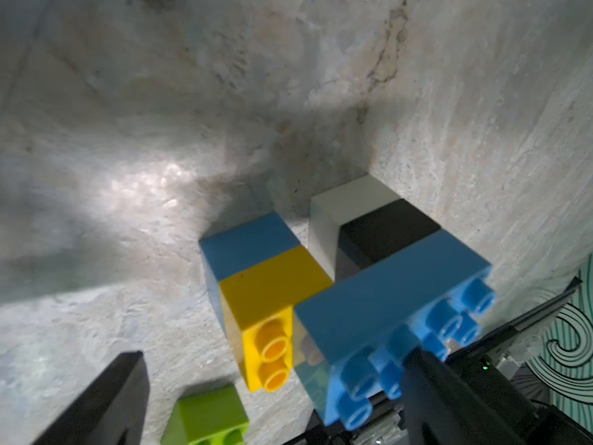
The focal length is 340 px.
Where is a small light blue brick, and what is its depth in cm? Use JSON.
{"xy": [403, 306], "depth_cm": 9.5}
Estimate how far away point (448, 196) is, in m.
0.193
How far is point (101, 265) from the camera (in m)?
0.104
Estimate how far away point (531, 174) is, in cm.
23.6
